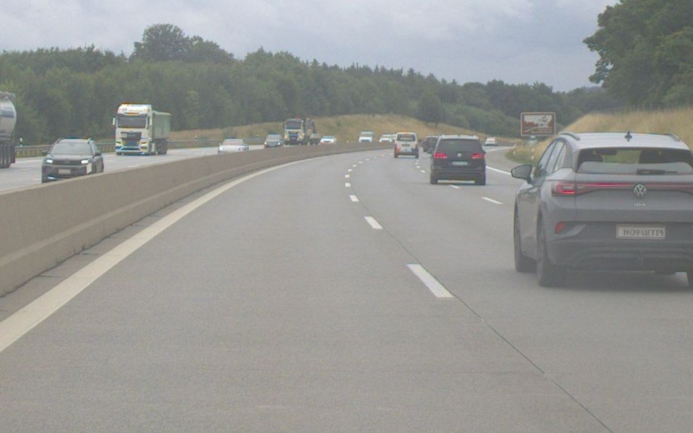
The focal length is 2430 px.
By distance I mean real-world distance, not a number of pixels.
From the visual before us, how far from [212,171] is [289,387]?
4960 cm

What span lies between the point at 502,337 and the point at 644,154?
4.90 metres

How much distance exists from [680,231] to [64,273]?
275 inches

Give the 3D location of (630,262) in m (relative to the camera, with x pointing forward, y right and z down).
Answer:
(22.93, 2.66, 0.43)

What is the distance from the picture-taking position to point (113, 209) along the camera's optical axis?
1360 inches

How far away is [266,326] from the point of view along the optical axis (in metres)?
19.4

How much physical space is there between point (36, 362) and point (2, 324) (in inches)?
118

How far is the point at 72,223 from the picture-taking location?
28215 mm

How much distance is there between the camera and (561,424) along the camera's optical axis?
43.1ft

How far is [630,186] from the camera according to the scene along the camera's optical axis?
22.9 meters

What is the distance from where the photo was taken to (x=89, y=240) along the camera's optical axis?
1170 inches

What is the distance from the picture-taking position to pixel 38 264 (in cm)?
2396

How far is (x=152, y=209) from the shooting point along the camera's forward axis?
4140 centimetres

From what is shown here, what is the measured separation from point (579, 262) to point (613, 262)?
0.56 meters

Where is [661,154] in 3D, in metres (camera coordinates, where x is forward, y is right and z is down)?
(23.10, 2.98, -0.58)

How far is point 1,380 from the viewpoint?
14841 mm

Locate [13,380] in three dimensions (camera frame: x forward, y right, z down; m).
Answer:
(14.86, -2.04, 1.00)
